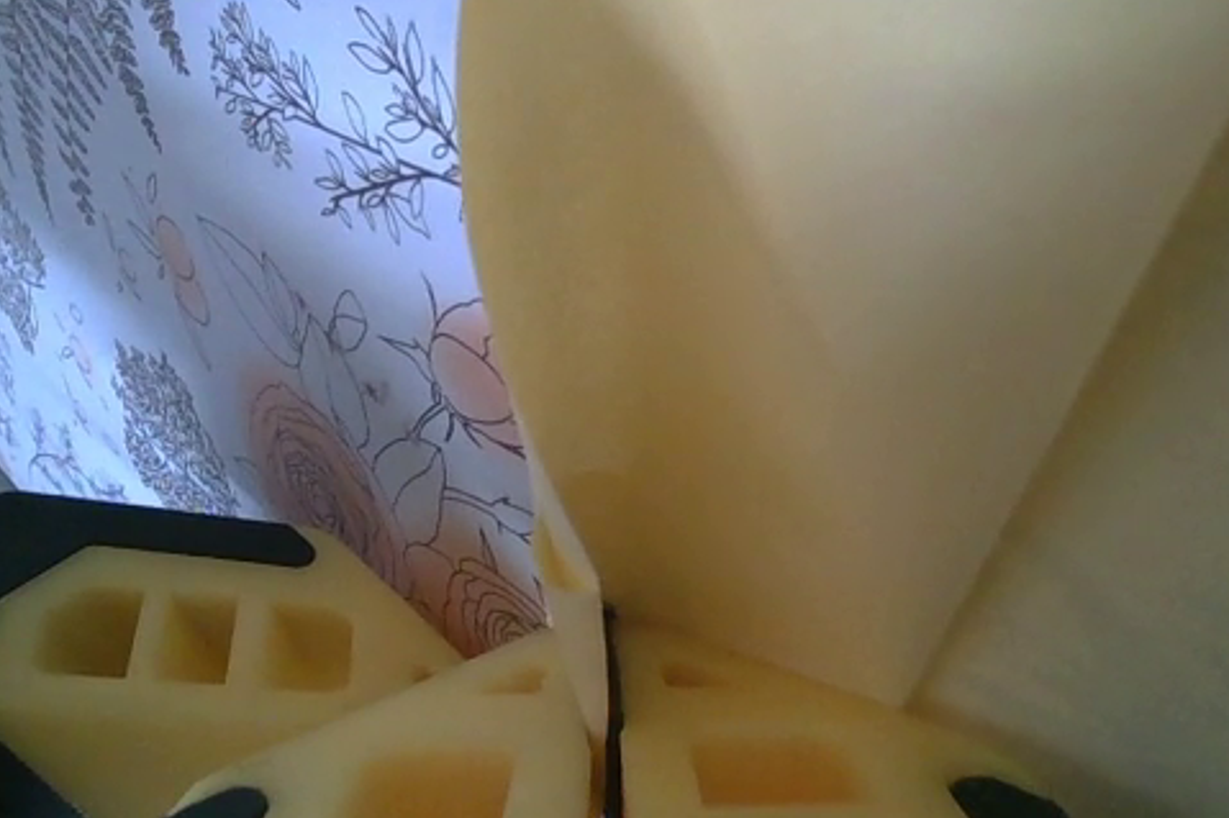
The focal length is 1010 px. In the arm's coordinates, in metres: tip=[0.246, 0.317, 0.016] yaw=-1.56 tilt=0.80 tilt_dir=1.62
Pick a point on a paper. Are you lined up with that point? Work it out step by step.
Paper: pixel (842, 137)
Where the gripper would land if lowered vertically: (645, 638)
Error right in the picture: about 0.019 m
Error up in the picture: about 0.055 m
Picture right, in the arm's axes = (cos(yaw), sin(yaw)) = (cos(-1.56), sin(-1.56)) = (0.011, -1.000)
Picture up, in the arm's axes = (-sin(yaw), cos(yaw)) = (1.000, 0.011)
Move = error right * picture right + error up * picture up = 0.019 * (0.011, -1.000) + 0.055 * (1.000, 0.011) = (0.055, -0.018) m
New position = tip + move = (0.246, 0.317) + (0.055, -0.018) = (0.301, 0.299) m
Distance to move = sqrt(0.055^2 + (-0.018)^2) = 0.058 m
Lined up (within 0.02 m)? 0.058 >= 0.02, so no
